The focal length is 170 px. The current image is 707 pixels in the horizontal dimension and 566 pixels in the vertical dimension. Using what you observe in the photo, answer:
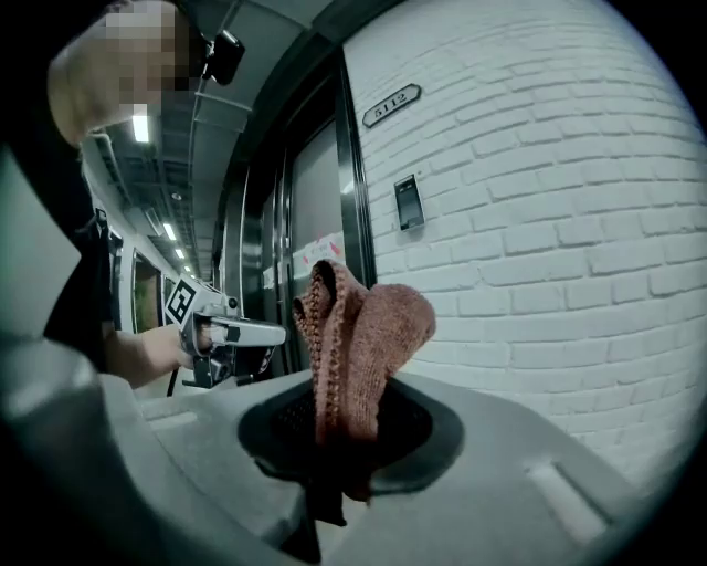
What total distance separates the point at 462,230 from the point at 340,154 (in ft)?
1.878

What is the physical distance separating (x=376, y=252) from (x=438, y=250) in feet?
0.661

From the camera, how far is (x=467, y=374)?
1.143 ft

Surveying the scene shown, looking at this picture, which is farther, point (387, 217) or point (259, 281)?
point (259, 281)

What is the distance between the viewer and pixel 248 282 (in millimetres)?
2059

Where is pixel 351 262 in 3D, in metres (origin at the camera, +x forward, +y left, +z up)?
(0.565, 0.008, 0.066)

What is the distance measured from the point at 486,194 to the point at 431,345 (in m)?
0.417

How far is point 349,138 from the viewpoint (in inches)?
22.30

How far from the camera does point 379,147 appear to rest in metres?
0.517

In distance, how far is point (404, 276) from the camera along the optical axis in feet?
1.564

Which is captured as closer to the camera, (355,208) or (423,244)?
(423,244)

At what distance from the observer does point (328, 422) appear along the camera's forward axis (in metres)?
0.063

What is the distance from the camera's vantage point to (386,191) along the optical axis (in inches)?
20.10

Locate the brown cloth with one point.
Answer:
(359, 331)

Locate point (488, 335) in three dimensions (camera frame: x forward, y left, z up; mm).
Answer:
(322, -318, -127)

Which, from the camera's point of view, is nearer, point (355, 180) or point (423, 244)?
point (423, 244)

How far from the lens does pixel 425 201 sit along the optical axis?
0.422 metres

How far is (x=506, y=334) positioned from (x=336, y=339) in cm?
42.8
